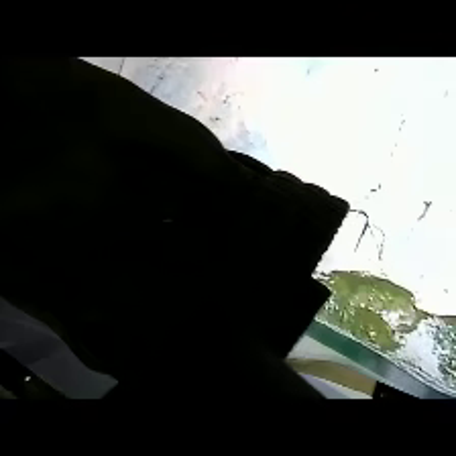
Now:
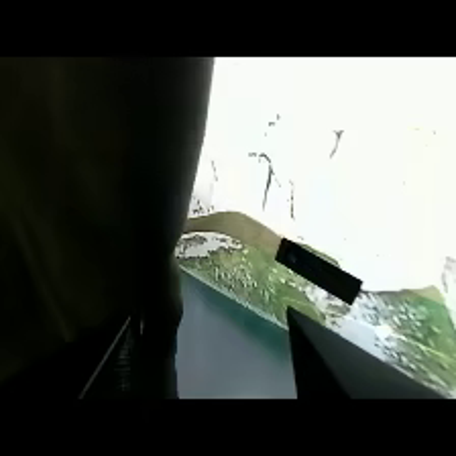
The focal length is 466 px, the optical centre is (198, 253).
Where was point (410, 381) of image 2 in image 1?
on the gripper
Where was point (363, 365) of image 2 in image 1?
on the gripper
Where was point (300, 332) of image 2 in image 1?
on the gripper
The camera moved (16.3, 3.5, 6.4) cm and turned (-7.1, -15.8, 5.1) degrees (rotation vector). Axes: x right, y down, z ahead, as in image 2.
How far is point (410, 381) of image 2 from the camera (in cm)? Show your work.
In image 1: it moves with the camera, so can't triangulate
Depth: about 12.8 cm
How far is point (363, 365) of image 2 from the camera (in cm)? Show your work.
In image 1: it moves with the camera, so can't triangulate
Depth: about 13.7 cm
